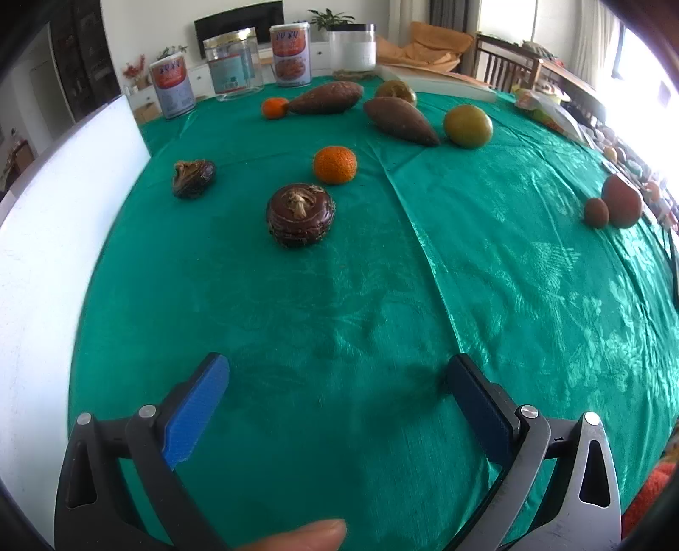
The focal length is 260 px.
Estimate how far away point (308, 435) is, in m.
0.10
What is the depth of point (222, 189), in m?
0.19
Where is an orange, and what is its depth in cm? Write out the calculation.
Location: (335, 165)
Opposite edges: (312, 165), (357, 165)
Size in the image = 357 - 312 = 45 px
Actual size: about 3.2 cm
Depth = focal length * actual size / size in the image = 260 * 3.2 / 45 = 18.5 cm
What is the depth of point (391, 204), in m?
0.17
